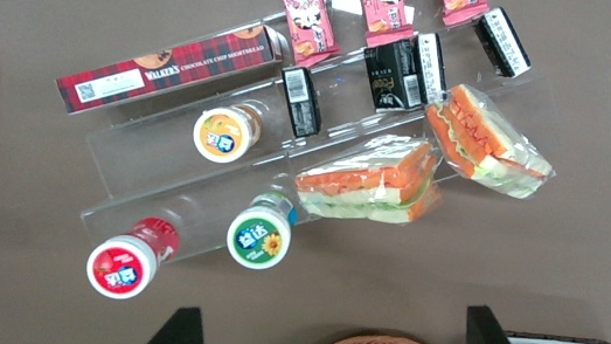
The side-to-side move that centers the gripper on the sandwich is 4.3 inches right.
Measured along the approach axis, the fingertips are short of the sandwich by 9.4 inches.
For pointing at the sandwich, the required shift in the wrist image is up.
